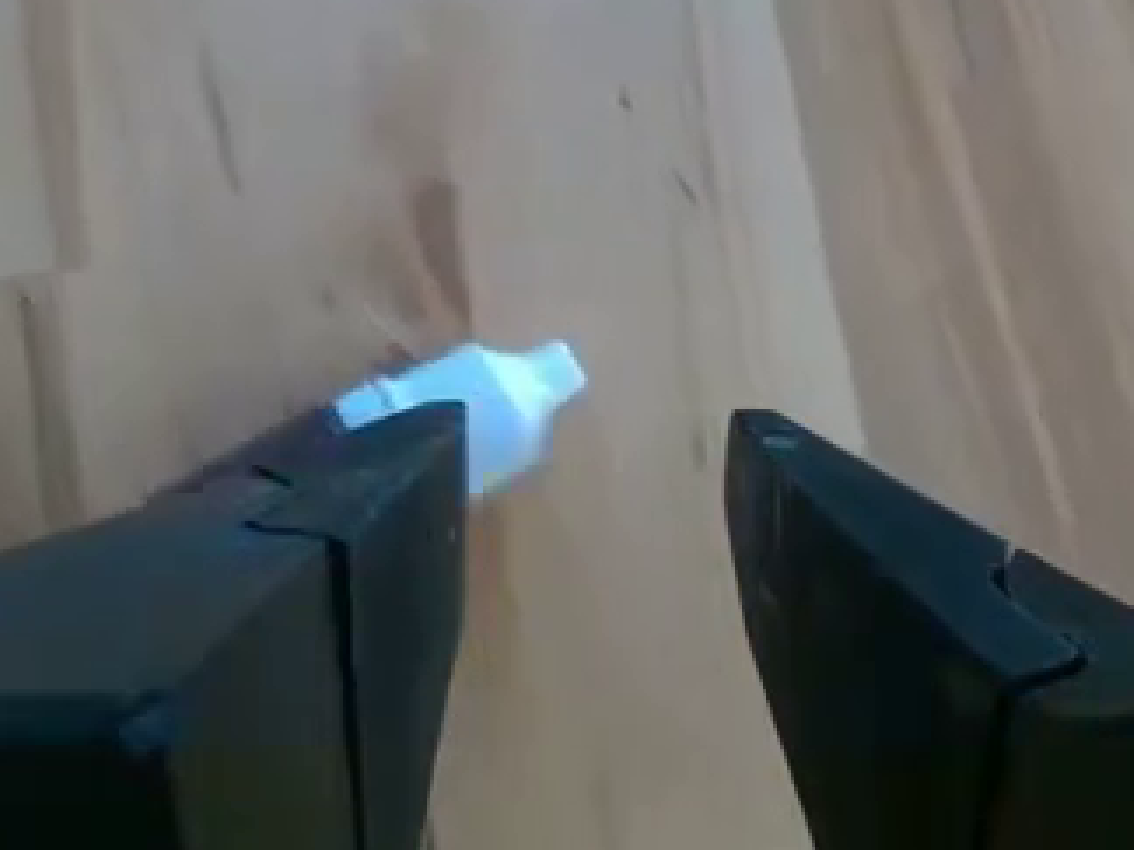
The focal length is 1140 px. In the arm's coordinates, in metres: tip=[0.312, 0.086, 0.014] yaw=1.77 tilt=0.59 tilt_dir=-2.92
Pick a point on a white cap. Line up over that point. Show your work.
White cap: at (509, 390)
Where the gripper would land: (597, 465)
Gap right in the image ~ -0.010 m
Gap up in the image ~ 0.007 m
Image right, in the arm's axes = (cos(yaw), sin(yaw)) = (cos(1.77), sin(1.77)) = (-0.198, 0.980)
Image up, in the arm's axes = (-sin(yaw), cos(yaw)) = (-0.980, -0.198)
Move = gap right * image right + gap up * image up = -0.010 * (-0.198, 0.980) + 0.007 * (-0.980, -0.198) = (-0.005, -0.011) m
New position = tip + move = (0.312, 0.086) + (-0.005, -0.011) = (0.307, 0.075) m
Distance to move = sqrt((-0.005)**2 + (-0.011)**2) = 0.012 m
Lined up before moving (within 0.02 m)? 0.012 < 0.02, so yes
